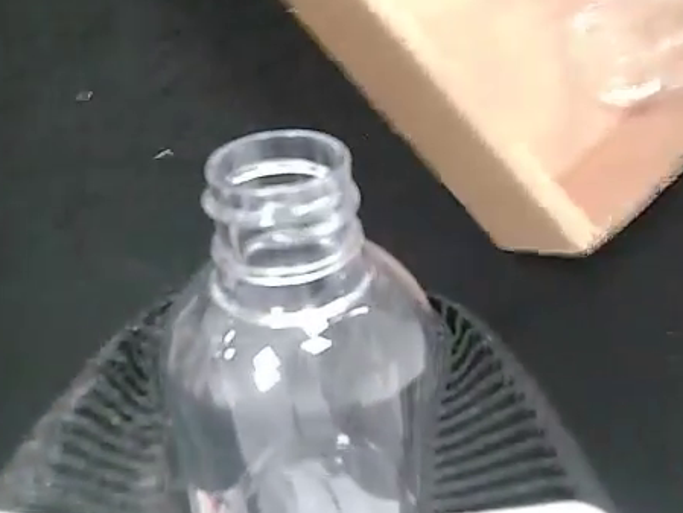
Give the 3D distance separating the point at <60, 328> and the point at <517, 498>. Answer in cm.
Straight line: 15.4 cm.

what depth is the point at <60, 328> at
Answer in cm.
It's roughly 20.1 cm from the lens.

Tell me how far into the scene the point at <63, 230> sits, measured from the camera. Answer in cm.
Depth: 20.1 cm.

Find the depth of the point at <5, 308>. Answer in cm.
Its depth is about 19.8 cm.

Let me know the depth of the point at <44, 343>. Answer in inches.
I'd estimate 7.9 in.

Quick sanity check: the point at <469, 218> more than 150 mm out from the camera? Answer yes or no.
yes

